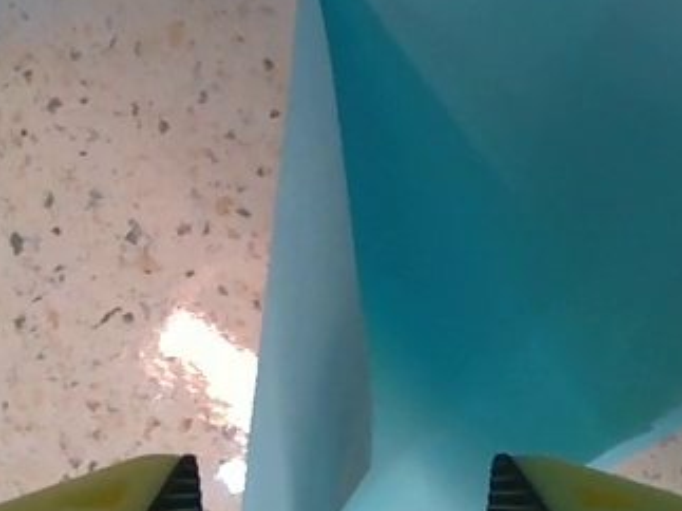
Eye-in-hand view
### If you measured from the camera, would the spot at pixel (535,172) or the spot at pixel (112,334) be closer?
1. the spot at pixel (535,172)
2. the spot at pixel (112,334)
1.

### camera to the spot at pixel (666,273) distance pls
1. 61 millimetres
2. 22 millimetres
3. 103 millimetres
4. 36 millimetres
3.

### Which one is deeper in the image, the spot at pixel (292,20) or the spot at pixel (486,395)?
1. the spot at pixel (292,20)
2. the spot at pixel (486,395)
1.

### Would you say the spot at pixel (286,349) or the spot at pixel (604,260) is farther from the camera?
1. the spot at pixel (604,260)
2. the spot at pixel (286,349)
2.

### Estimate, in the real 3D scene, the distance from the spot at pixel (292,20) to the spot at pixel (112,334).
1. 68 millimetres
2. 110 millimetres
1.

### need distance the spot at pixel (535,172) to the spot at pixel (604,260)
15 millimetres

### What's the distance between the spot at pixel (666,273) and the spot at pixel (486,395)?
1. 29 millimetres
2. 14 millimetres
1.

